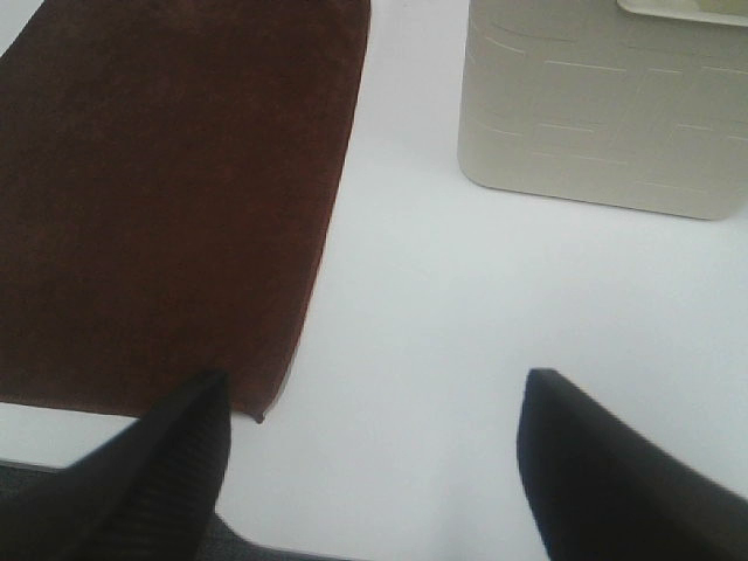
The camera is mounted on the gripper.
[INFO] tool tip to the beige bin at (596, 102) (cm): 30
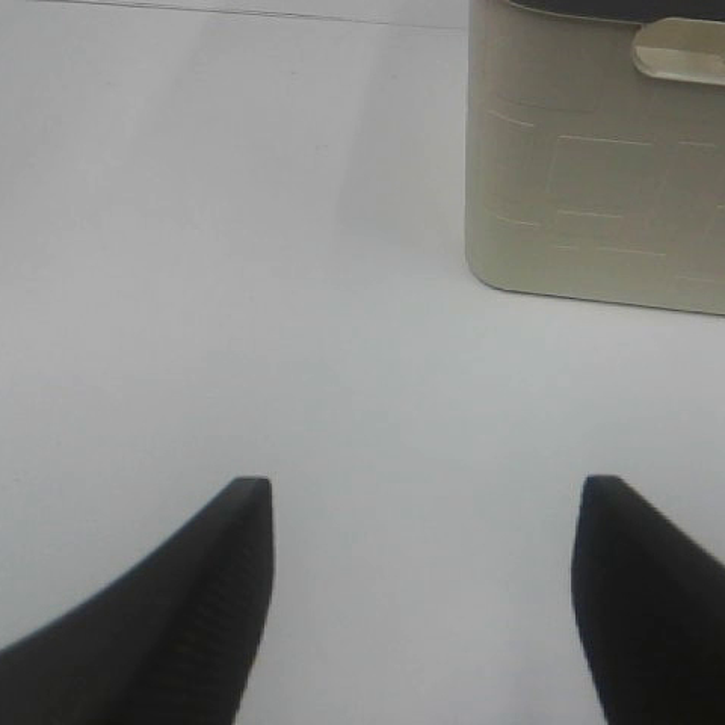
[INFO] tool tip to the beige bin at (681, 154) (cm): 30
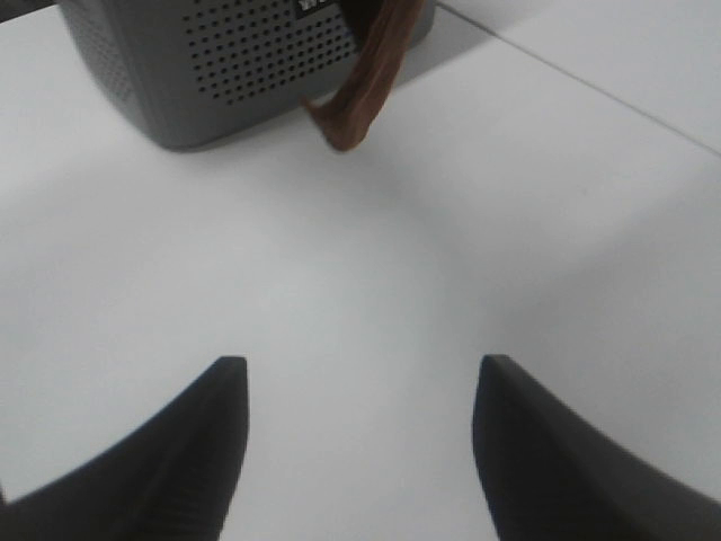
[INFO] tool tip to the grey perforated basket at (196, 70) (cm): 34
